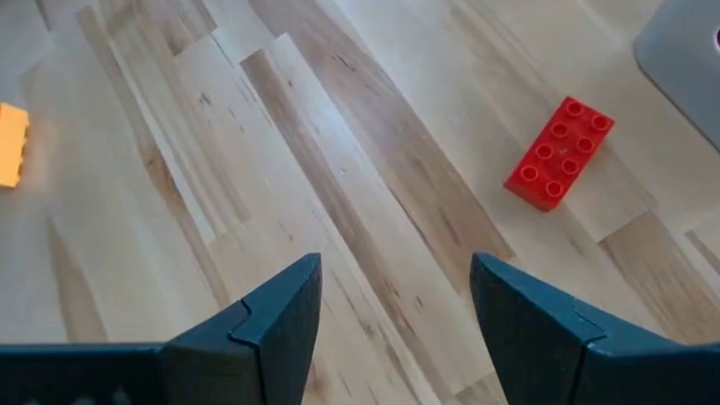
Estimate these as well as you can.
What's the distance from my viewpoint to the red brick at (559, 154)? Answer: Roughly 22.0 cm.
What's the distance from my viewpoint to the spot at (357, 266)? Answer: Roughly 24.7 cm.
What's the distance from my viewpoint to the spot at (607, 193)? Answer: Roughly 22.9 cm.
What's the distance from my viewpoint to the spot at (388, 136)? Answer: Roughly 26.0 cm.
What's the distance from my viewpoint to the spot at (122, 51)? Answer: Roughly 31.3 cm.
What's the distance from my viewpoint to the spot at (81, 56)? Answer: Roughly 31.9 cm.
